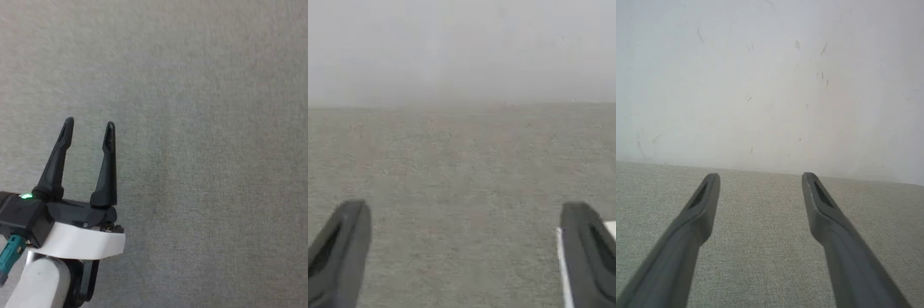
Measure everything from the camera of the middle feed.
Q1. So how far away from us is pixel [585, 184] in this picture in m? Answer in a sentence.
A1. It's roughly 0.305 metres from the lens.

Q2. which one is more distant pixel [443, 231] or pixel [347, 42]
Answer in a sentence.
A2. Pixel [347, 42] is further.

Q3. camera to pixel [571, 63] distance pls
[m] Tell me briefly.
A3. Depth: 0.468 metres.

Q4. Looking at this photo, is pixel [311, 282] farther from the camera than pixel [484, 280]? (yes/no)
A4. no

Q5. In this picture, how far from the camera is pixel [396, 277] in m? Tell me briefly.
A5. Close to 0.241 metres.

